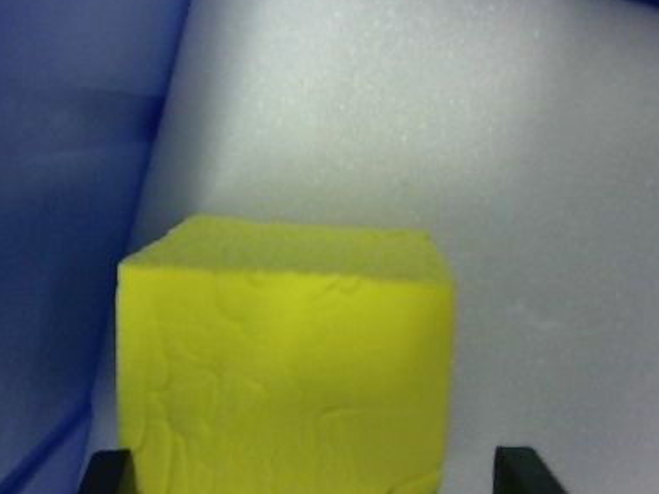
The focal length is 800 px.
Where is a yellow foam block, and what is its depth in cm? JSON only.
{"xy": [283, 351], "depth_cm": 13.9}
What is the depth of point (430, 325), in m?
0.136
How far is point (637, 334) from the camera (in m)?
0.186
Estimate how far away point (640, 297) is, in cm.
18.5
